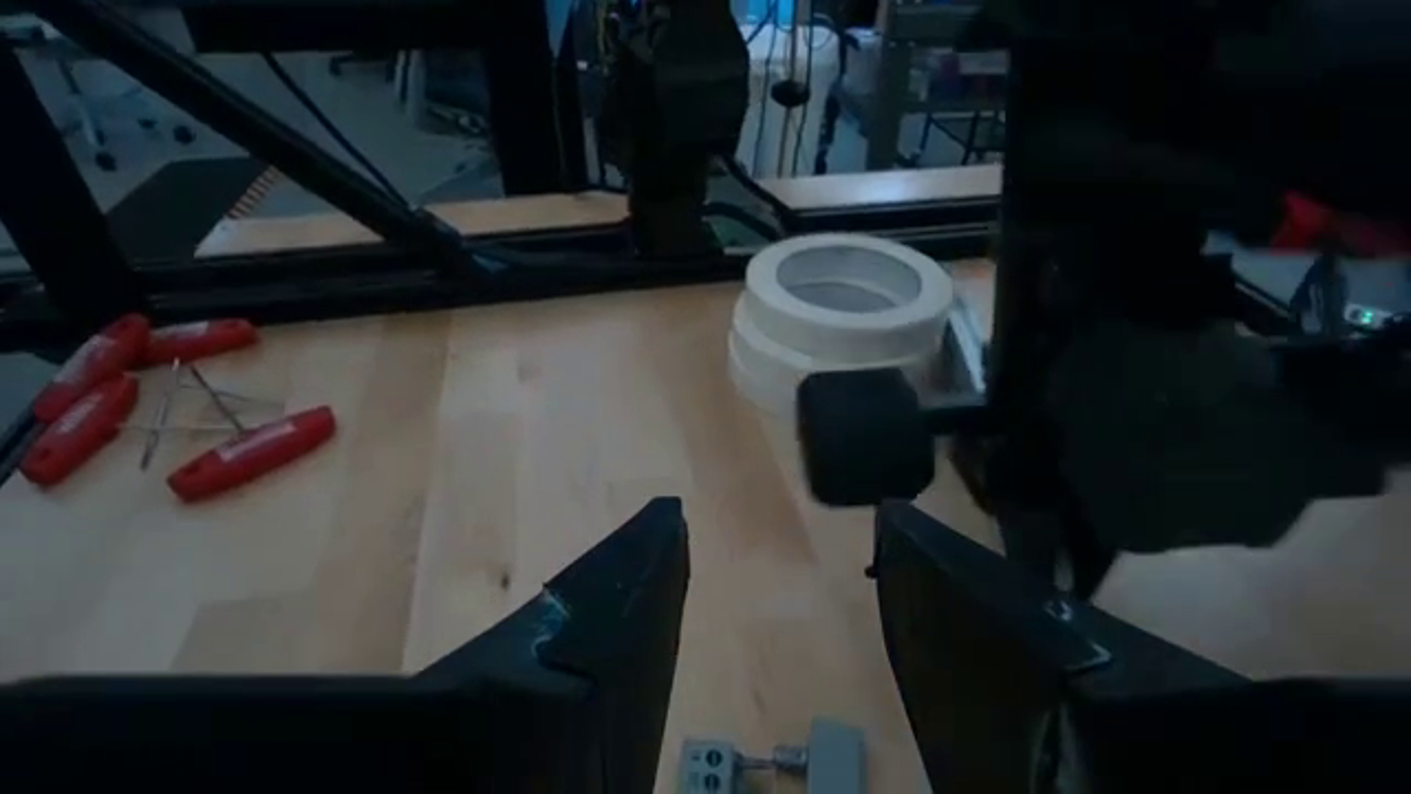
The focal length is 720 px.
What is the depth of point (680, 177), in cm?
47.3
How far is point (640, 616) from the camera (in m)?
0.071
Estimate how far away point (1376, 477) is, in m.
0.163
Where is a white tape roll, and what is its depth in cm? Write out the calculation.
Location: (821, 312)
Edges: (746, 278), (943, 317)
Size in the image = √((943 − 746)² + (317 − 278)²) = 201 px
Actual size ≈ 10.3 cm
Depth = focal length × actual size / size in the image = 720 × 10.3 / 201 = 36.9 cm
